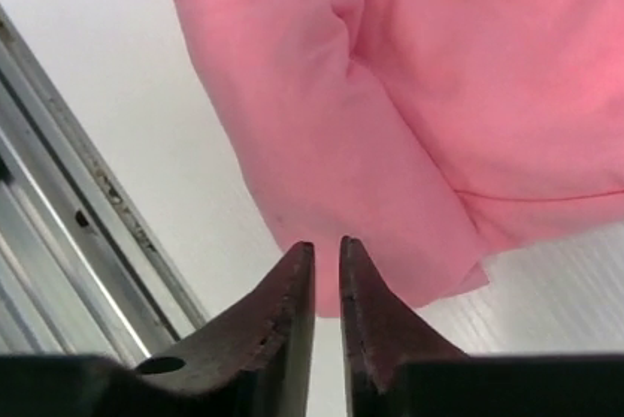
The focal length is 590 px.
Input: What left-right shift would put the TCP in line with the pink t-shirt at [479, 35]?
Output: Maybe 5.4 centimetres to the right.
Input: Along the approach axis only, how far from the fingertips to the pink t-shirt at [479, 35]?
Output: About 9.7 centimetres.
